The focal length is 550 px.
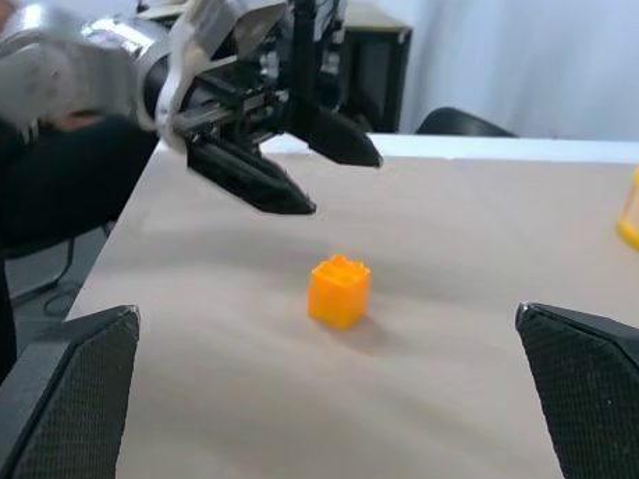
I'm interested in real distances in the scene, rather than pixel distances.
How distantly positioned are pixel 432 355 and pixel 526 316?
266 millimetres

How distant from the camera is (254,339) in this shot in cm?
35.6

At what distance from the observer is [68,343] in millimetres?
74

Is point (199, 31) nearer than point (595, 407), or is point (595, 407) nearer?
point (595, 407)

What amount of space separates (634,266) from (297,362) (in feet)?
1.160

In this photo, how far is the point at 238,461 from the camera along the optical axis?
26.7cm

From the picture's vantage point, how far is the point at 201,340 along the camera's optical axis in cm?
35.0

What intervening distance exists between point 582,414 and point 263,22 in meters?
0.268

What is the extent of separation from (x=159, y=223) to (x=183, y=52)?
9.04 inches

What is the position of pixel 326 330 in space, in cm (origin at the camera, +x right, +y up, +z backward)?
(0.4, -6.2, -37.2)

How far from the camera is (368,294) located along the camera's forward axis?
0.385 m

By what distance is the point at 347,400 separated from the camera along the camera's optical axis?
0.315 meters

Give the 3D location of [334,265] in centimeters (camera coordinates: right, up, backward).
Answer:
(1.0, -1.8, -38.1)

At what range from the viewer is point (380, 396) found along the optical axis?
1.052ft

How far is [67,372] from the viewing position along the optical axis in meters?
0.068

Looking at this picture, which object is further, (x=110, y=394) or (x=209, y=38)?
(x=209, y=38)

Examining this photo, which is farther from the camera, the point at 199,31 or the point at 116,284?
the point at 116,284

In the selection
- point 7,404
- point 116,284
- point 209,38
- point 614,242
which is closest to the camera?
point 7,404

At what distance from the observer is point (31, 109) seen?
334mm

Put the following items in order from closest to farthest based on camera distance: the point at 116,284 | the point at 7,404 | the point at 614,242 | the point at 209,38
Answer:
the point at 7,404
the point at 209,38
the point at 116,284
the point at 614,242

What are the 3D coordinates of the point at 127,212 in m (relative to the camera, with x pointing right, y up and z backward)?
(-0.187, 0.027, -0.523)

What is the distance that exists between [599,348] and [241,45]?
27.3 cm

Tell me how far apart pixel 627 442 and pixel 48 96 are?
1.154 feet
